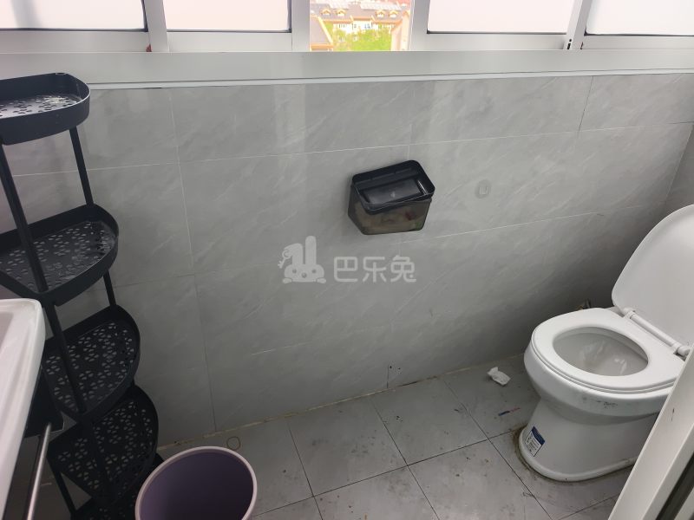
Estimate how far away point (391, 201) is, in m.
1.189
